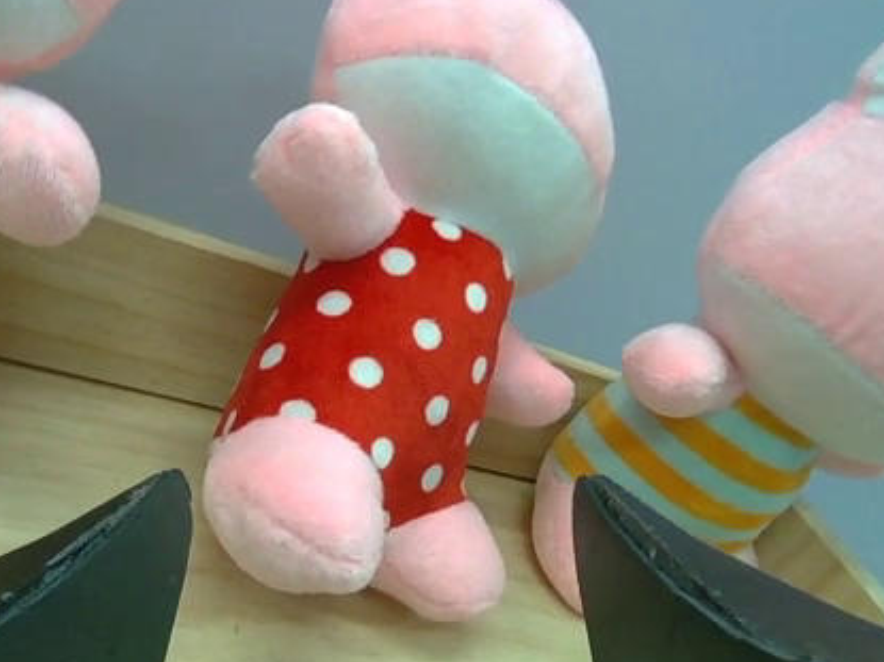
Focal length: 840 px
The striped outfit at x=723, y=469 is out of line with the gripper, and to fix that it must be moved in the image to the left.
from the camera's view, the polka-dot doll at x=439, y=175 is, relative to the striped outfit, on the left.
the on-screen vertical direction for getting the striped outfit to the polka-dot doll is up
